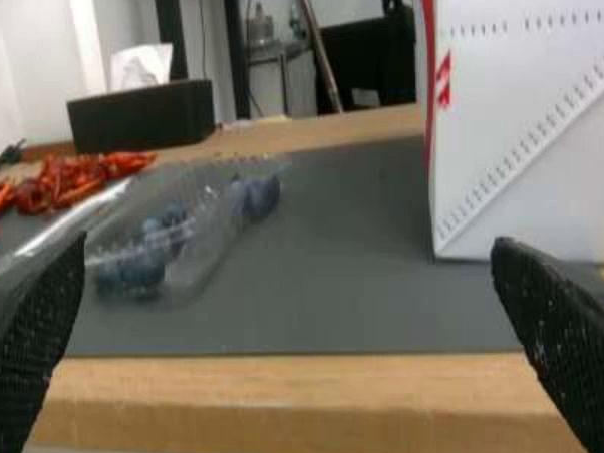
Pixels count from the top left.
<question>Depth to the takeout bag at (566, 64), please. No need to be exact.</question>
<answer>Approximately 24 centimetres.</answer>
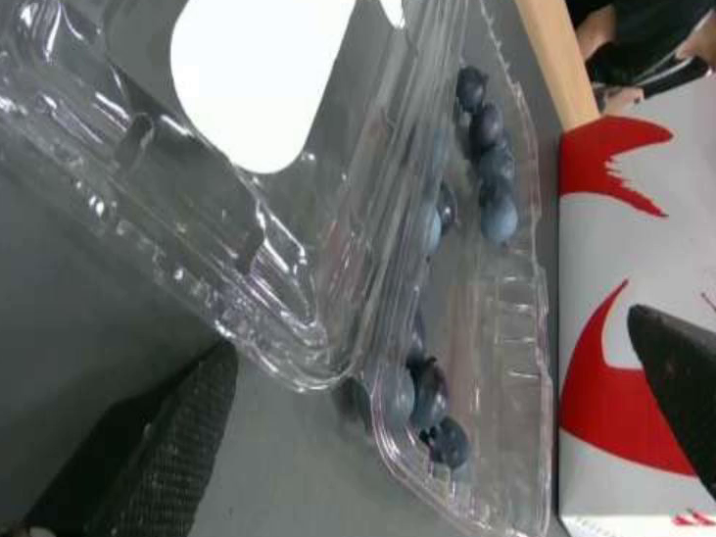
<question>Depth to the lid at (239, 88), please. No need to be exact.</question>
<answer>Approximately 11 centimetres.</answer>
